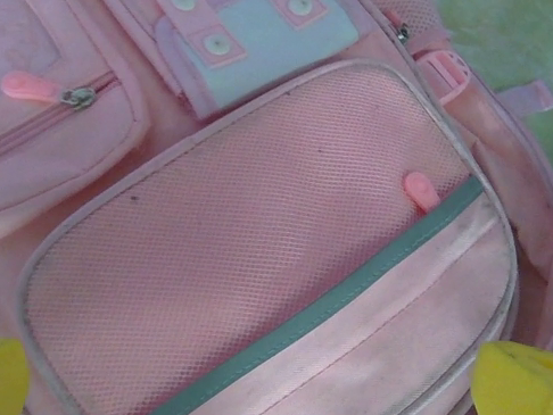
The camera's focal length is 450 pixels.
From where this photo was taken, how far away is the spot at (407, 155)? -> 229 millimetres.
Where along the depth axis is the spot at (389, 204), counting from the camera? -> 216 millimetres.
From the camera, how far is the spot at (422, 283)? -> 206 millimetres.
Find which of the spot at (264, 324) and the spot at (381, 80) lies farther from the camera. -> The spot at (381, 80).
